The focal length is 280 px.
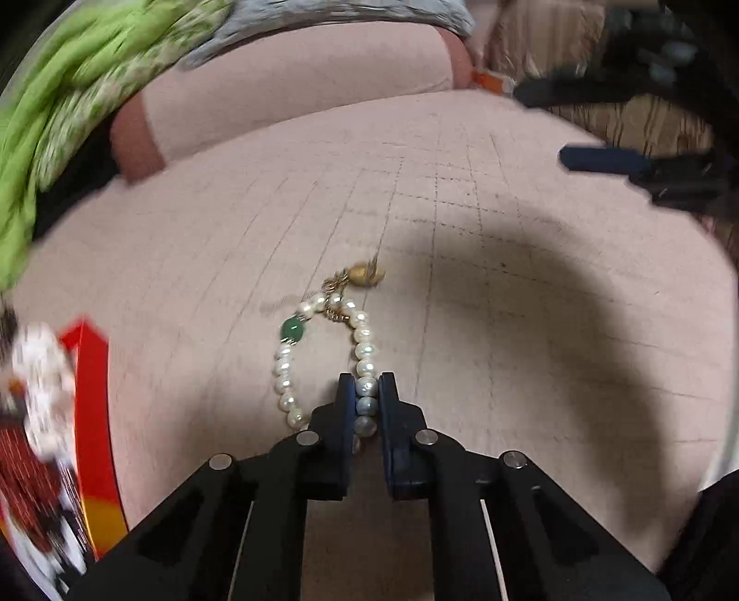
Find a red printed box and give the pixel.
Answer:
(93, 416)

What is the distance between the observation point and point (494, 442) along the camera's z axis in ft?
0.344

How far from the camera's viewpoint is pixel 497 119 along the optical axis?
1.138 feet

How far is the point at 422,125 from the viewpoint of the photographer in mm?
320

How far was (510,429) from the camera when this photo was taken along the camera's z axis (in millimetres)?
107

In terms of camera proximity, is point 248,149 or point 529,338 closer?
point 529,338

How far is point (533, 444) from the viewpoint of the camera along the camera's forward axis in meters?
0.101

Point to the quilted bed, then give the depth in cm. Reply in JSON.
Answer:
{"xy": [508, 324], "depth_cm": 14.1}

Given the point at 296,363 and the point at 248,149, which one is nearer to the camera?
the point at 296,363

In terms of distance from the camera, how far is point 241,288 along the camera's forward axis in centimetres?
16.7

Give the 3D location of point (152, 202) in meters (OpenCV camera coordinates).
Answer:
(-0.273, -0.136, 0.265)

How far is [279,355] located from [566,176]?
0.342 m

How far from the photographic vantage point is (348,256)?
178mm

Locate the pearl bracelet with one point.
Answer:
(324, 352)

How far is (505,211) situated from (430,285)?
10.7 centimetres

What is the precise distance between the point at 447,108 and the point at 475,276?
0.387 metres

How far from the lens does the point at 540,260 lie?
0.168 metres

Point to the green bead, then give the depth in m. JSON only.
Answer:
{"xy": [292, 329], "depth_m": 0.146}

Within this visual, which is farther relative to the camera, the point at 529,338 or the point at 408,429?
the point at 529,338

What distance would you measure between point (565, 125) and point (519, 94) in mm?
529

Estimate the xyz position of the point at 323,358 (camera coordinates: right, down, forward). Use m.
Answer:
(-0.021, 0.024, 0.137)

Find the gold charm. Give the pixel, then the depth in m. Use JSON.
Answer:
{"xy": [366, 274], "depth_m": 0.162}
